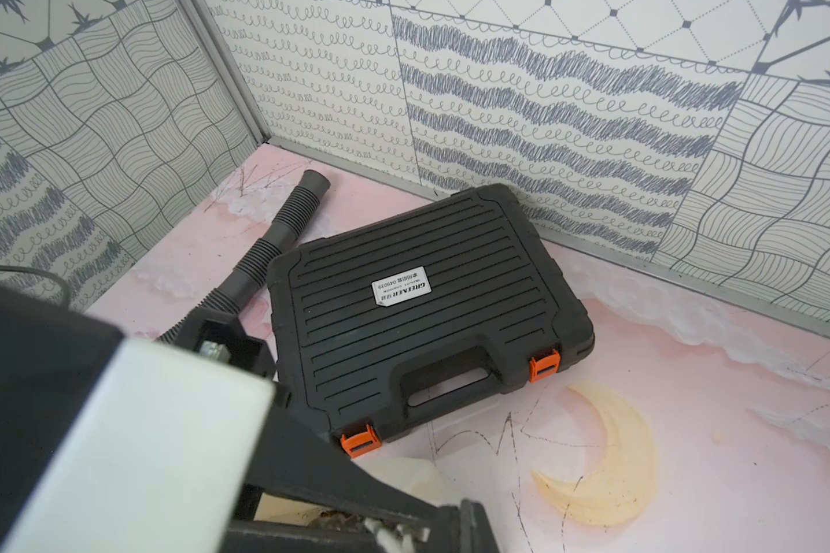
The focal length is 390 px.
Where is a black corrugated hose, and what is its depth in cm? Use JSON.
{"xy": [231, 294], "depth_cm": 56.1}
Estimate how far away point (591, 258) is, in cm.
59.5
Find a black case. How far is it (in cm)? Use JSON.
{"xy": [501, 314], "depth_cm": 46.7}
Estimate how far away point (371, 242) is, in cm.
53.8
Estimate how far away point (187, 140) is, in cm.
72.1
